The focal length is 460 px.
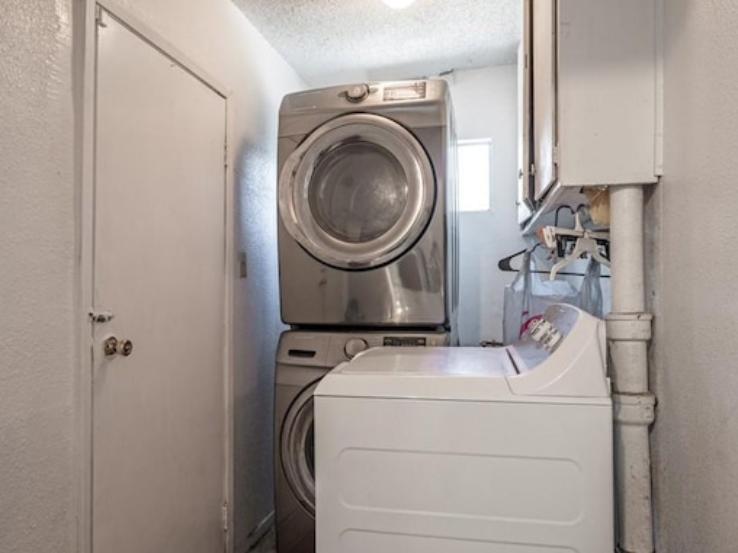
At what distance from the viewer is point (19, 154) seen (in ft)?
3.38

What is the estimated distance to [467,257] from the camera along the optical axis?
2.76 m

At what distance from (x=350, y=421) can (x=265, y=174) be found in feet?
5.00

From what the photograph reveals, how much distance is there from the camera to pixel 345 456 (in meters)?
1.10

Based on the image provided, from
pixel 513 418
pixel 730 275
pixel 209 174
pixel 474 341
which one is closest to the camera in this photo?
pixel 730 275

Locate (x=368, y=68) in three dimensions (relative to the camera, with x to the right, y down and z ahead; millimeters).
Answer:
(-6, -1210, 2714)

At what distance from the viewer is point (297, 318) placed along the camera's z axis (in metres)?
1.90

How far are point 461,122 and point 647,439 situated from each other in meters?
2.11

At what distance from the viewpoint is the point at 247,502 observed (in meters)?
2.01

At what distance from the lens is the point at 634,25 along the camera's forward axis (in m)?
1.17

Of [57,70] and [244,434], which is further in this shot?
[244,434]

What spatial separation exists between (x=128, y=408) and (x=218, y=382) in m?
0.50

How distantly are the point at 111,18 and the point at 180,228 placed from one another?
64cm

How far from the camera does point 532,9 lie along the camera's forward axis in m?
1.67

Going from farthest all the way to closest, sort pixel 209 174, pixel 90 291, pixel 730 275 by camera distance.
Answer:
pixel 209 174 → pixel 90 291 → pixel 730 275

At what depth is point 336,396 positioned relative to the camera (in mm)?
1119

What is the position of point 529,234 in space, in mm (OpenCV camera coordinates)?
(868, -226, 2513)

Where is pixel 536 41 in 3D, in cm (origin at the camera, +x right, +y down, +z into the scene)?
(56, -78, 156)

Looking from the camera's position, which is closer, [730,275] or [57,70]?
[730,275]

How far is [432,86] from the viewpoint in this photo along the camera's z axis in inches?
71.8

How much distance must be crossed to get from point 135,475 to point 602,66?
172 cm

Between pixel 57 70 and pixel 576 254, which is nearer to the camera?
pixel 57 70

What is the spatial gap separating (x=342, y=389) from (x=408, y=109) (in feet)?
3.84
